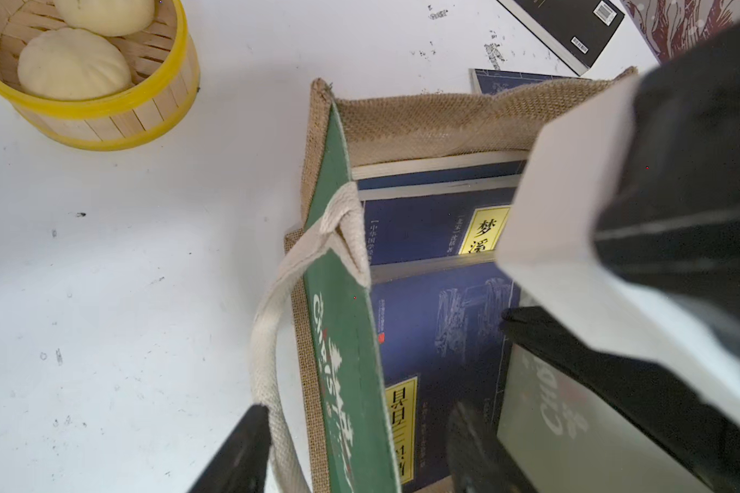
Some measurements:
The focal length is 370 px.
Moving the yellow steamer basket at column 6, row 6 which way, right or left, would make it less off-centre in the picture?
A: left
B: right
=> B
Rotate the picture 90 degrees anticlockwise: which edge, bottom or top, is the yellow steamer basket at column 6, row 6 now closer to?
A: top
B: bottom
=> B
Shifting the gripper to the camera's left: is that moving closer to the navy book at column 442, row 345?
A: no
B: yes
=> A
